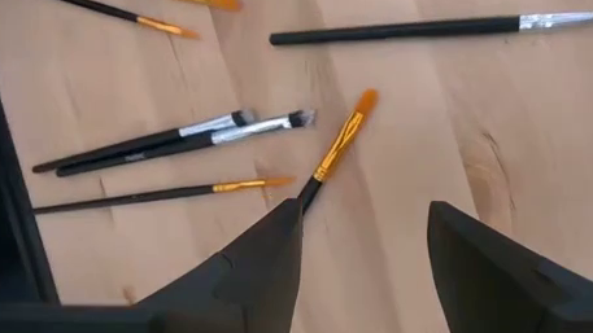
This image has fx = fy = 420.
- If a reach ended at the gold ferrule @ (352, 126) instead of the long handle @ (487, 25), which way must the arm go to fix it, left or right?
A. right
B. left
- A
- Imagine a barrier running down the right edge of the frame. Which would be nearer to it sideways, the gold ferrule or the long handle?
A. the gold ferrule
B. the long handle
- B
